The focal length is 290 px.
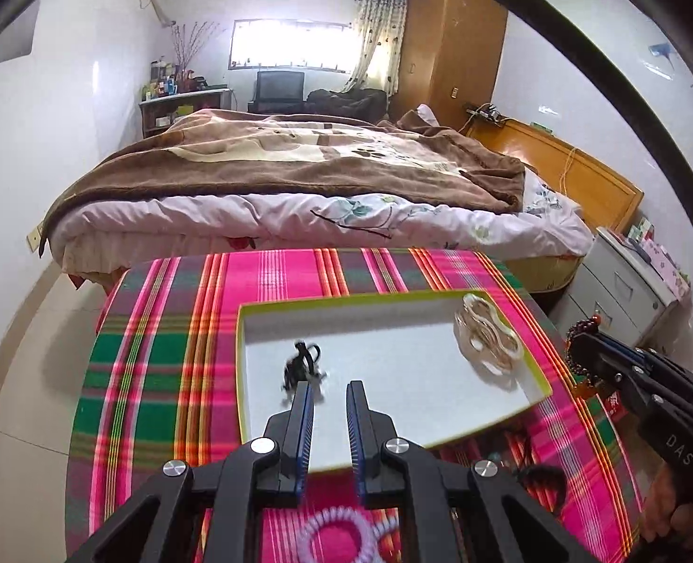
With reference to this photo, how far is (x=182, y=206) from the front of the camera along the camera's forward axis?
1.791ft

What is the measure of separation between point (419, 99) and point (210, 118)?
1525 mm

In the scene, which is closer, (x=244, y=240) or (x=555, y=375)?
(x=555, y=375)

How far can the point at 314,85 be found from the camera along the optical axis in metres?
2.247

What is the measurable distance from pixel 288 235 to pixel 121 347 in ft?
1.435

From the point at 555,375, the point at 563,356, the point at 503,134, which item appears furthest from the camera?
the point at 503,134

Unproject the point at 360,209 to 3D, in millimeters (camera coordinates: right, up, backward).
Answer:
(33, 168, -657)

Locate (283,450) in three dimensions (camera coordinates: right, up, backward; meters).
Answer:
(-0.018, -0.049, -0.073)

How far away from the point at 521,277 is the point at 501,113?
161.6 centimetres

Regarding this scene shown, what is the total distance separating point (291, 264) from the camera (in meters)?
0.359

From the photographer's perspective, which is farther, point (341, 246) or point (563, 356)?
point (341, 246)

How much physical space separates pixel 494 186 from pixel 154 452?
1302 mm

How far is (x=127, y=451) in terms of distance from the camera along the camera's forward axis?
0.146 meters

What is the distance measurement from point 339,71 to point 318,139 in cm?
176.5

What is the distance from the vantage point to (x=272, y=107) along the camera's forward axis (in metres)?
2.166

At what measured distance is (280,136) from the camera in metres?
1.002

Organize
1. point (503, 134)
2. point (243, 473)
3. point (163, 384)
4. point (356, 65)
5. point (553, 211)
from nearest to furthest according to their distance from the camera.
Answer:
point (243, 473) → point (163, 384) → point (553, 211) → point (503, 134) → point (356, 65)

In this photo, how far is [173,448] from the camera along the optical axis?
16.2 centimetres

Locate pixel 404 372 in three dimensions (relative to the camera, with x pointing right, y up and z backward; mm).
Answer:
(55, -83, -255)

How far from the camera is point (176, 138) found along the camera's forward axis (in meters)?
0.810

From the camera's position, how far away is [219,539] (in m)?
0.036

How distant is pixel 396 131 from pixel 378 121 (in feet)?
2.173
